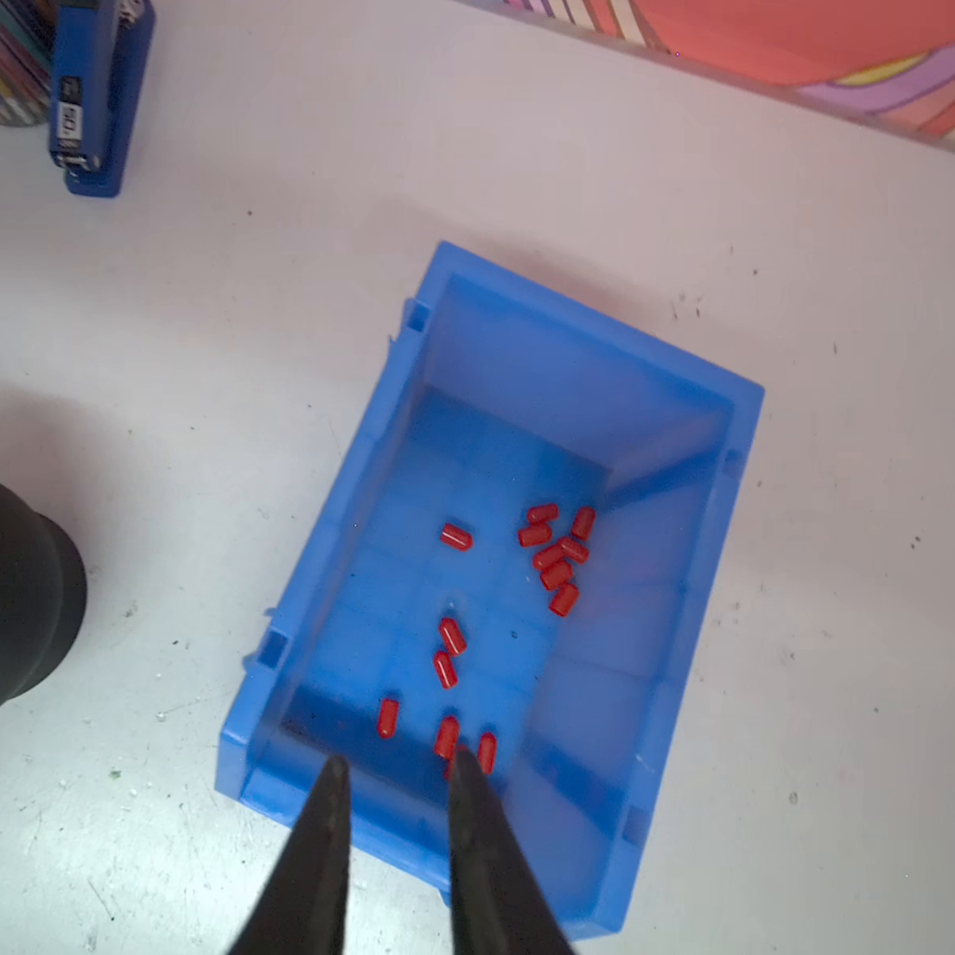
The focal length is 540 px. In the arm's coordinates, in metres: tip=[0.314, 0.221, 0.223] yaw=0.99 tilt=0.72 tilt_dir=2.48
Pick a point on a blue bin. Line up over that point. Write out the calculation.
Blue bin: at (658, 662)
Spot straight below the gripper: (377, 673)
Error right in the picture: about 0.111 m
Error up in the picture: about 0.012 m
Picture right, in the arm's axes = (cos(yaw), sin(yaw)) = (cos(0.99), sin(0.99)) = (0.549, 0.836)
Picture up, in the arm's axes = (-sin(yaw), cos(yaw)) = (-0.836, 0.549)
Move = error right * picture right + error up * picture up = 0.111 * (0.549, 0.836) + 0.012 * (-0.836, 0.549) = (0.051, 0.099) m
New position = tip + move = (0.314, 0.221) + (0.051, 0.099) = (0.365, 0.320) m
Length of the move = sqrt(0.051^2 + 0.099^2) = 0.111 m
Lined up before the move (within 0.02 m)? 0.111 >= 0.02, so no
